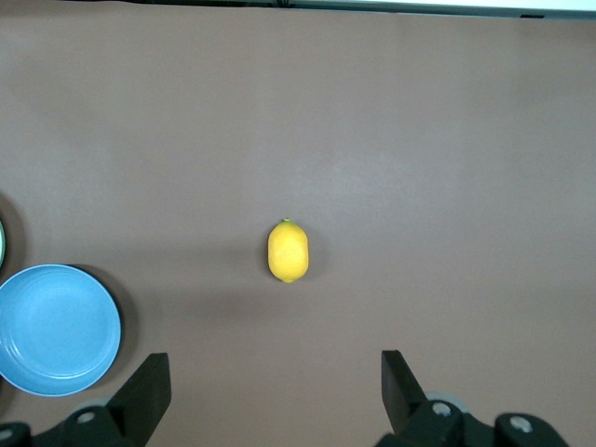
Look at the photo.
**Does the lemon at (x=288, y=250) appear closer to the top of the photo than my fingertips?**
Yes.

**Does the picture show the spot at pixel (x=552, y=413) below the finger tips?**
Yes.

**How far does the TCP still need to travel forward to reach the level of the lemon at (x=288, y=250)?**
Approximately 0.339 metres.

